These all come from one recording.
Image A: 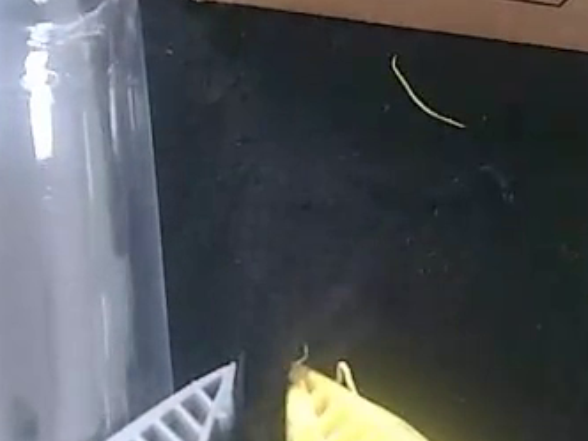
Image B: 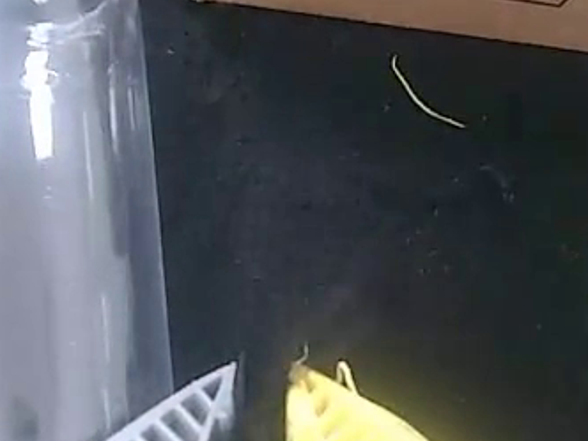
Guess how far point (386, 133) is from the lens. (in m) 0.167m
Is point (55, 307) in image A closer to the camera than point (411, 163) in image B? yes
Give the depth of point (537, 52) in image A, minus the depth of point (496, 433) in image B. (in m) 0.029m
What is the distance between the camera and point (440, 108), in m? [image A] 0.171m
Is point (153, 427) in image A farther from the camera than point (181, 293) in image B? no
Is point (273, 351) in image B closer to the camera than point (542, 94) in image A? yes
